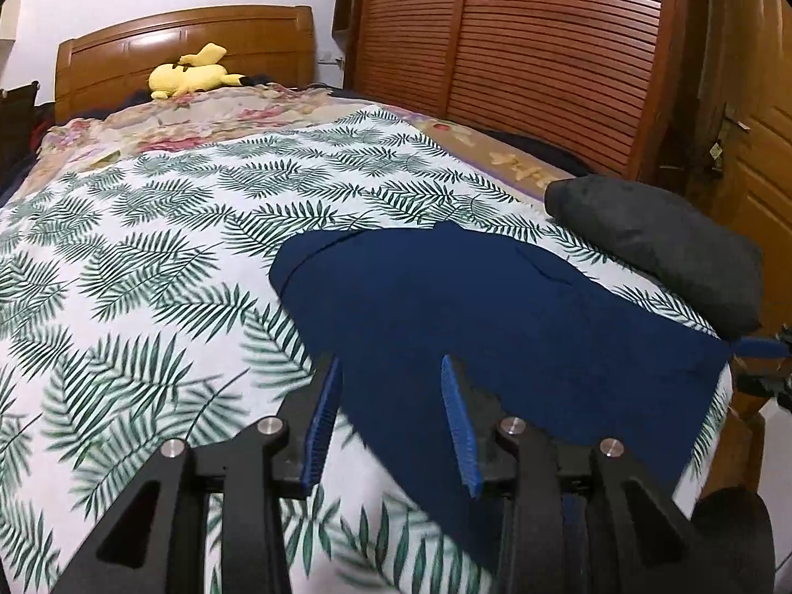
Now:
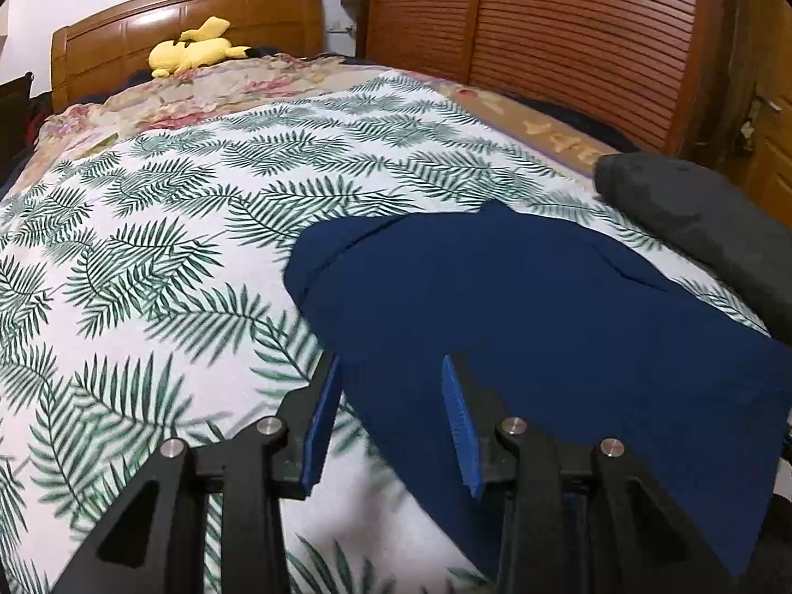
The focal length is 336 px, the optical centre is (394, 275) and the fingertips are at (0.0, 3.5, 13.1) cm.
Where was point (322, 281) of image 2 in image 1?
[299, 278]
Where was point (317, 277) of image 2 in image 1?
[294, 273]
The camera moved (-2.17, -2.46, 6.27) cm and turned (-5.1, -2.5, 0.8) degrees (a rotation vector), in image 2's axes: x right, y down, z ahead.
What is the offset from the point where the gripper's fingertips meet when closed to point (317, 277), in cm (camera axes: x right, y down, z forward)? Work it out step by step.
Match in image 1: (294, 273)
Lens distortion: small
Corrected for the turn = (294, 273) rotated by (5.1, 2.5, -0.8) degrees = (309, 244)
Parallax in y = 244 - 277 = -33 px
Pixels from centre = 244 - 275 = -31 px
Depth = (focal length · move down - pixels from centre · move ahead) / parallax = (336 · (-2.46) - (-31) · 6.27) / (-33) = (-826.56 - (-194.37)) / (-33) = -632.19 / (-33) = 19.2 cm
Right of the camera = (x - centre x) · depth / focal length = (317 - 394) · 19.2 / 336 = -4.4 cm
Down from the camera = (y - centre y) · depth / focal length = (277 - 275) · 19.2 / 336 = 0.1 cm
From the fingertips = (right, down, depth) - fingertips = (-4.4, 0.1, 19.2) - (0.0, 3.5, 13.1) = (-4.4, -3.4, 6.1) cm
If I closed now, would that point be between the fingertips? no
